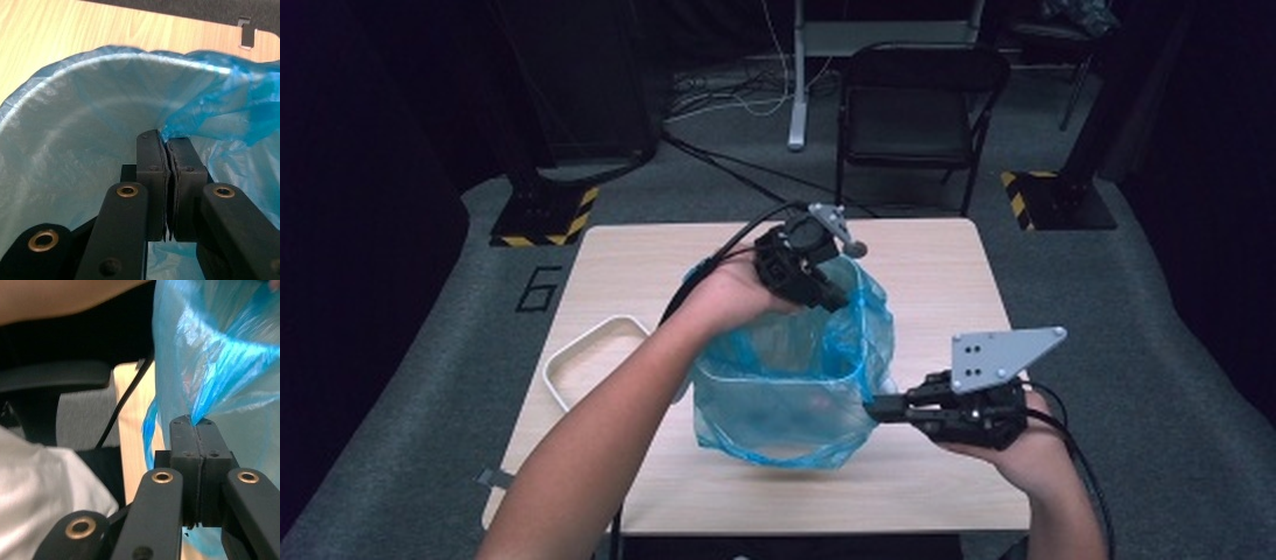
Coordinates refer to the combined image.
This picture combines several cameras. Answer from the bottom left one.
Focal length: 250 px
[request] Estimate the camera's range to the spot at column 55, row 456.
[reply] 47.6 centimeters
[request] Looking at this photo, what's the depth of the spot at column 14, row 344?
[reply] 131.3 centimeters
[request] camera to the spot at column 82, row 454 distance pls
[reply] 55.2 centimeters
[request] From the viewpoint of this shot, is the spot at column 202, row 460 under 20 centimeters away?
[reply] yes
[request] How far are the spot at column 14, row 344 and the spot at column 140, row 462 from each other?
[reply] 116.5 centimeters
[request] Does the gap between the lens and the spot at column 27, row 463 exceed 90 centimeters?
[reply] no
